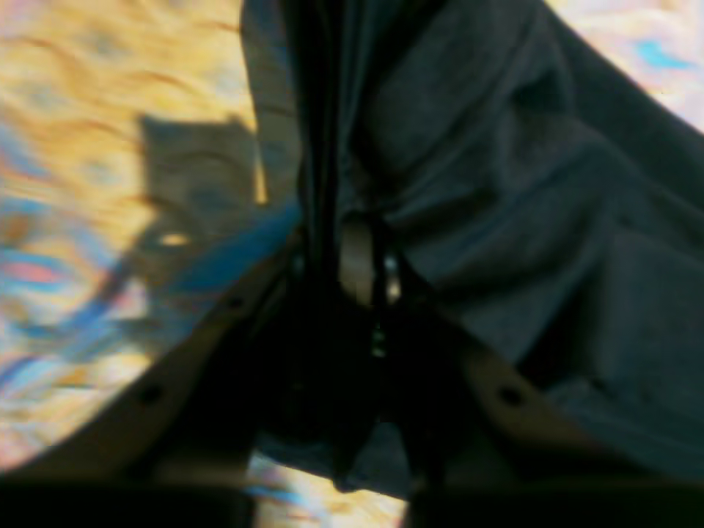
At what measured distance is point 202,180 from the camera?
157mm

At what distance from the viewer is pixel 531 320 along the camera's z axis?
0.521 feet

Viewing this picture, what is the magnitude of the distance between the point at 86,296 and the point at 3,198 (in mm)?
51

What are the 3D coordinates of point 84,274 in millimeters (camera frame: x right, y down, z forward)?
(-113, 4, 164)

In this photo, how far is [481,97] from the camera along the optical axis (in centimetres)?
14.2

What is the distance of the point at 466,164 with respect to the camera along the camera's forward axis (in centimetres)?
14.6

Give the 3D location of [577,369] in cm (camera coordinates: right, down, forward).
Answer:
(9.1, 4.3, 16.3)

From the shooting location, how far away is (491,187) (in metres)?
0.147

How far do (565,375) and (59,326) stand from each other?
21.5cm

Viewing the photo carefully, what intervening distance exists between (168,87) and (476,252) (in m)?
0.132

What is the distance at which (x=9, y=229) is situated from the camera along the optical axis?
0.160m

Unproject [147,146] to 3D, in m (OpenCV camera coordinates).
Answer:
(-0.080, -0.046, 0.154)

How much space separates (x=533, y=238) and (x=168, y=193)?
0.144m

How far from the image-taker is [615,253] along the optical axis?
15.8cm

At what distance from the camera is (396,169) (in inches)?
5.66

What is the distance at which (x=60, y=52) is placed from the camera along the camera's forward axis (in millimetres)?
145

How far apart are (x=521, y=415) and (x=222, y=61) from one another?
0.150 meters

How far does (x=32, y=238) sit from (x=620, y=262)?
0.238 m
